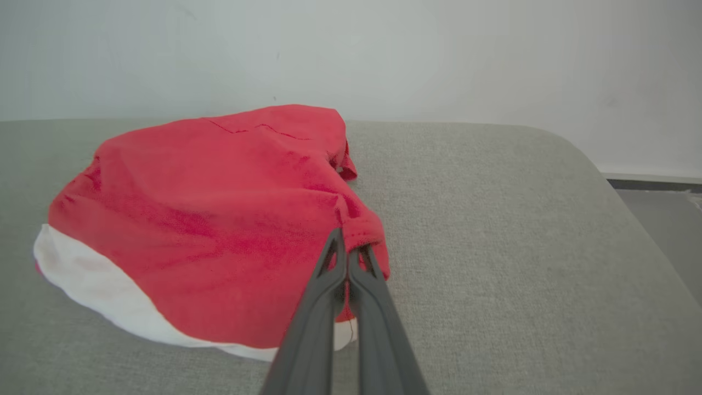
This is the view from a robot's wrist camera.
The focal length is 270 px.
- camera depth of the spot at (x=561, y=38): 45.2 centimeters
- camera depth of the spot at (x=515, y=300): 19.2 centimeters
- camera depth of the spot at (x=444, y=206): 24.9 centimeters
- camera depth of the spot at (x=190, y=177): 19.3 centimeters
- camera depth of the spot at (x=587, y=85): 51.2 centimeters
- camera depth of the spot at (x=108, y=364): 16.6 centimeters
